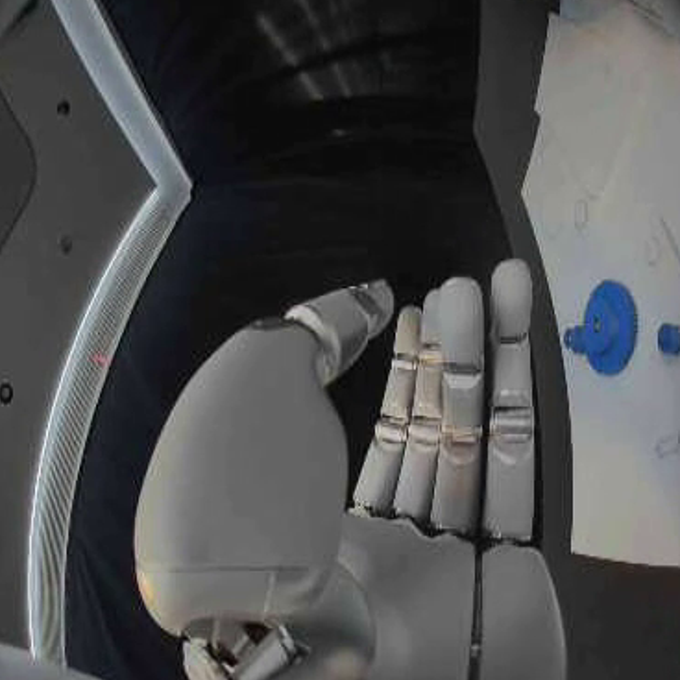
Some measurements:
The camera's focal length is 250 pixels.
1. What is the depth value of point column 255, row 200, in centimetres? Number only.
95.6
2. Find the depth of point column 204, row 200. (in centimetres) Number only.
111.1
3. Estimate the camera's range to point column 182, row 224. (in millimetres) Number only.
1108
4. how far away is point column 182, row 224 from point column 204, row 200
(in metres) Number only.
0.152
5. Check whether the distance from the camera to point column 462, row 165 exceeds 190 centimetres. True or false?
false
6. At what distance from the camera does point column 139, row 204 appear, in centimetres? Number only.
100.4
